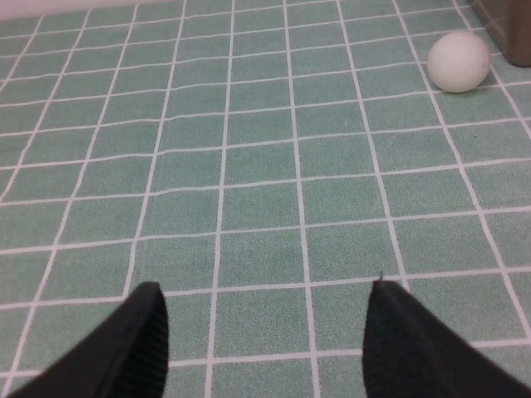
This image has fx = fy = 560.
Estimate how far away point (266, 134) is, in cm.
37.9
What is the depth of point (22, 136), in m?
0.41
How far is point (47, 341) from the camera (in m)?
0.28
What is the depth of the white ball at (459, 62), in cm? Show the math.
Real size ≈ 4.0 cm
Edges: (459, 31), (459, 92)
Size in pixels = 92 - 31 = 61 px
Depth = focal length * real size / size in pixels = 560 * 4.0 / 61 = 36.7 cm
